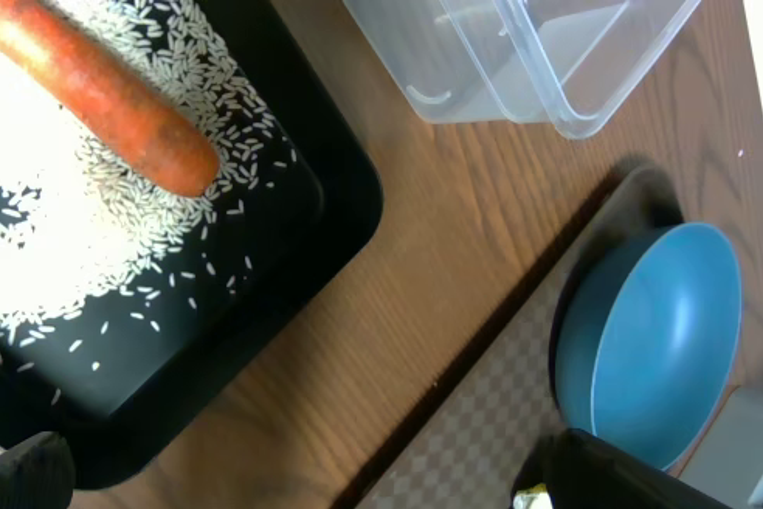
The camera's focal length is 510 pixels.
In image terms, the vertical direction the pale blue bowl seen at (645,348) must move to reach the carrot is up.
The correct sideways move for the gripper to avoid the black tray seen at (118,413) is to the right.
The gripper lines up with the pale blue bowl seen at (645,348) by moving to the right.
In order to be centred horizontally, the carrot would have to be shifted to the right.
Vertical direction in the photo, the carrot to the black tray seen at (118,413): down.
Along the camera's depth axis, the pale blue bowl seen at (645,348) relative to the carrot is farther.
